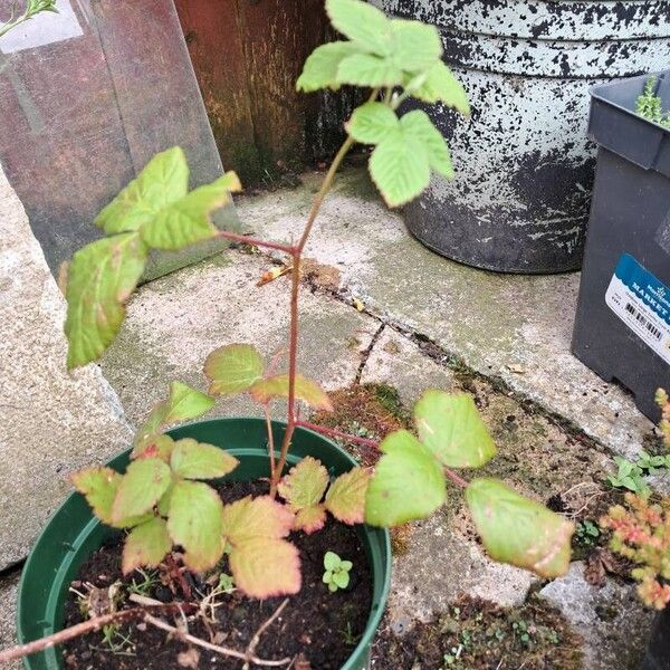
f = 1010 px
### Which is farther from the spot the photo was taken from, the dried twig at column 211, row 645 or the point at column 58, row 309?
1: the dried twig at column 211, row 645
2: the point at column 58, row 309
2: the point at column 58, row 309

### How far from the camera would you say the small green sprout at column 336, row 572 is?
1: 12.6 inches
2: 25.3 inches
2: 25.3 inches

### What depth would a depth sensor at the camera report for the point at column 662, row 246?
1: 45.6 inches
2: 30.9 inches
2: 30.9 inches

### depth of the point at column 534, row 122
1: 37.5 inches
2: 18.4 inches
1: 37.5 inches

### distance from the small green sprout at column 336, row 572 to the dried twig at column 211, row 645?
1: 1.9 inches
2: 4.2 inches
2: 4.2 inches

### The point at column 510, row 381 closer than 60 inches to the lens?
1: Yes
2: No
1: Yes

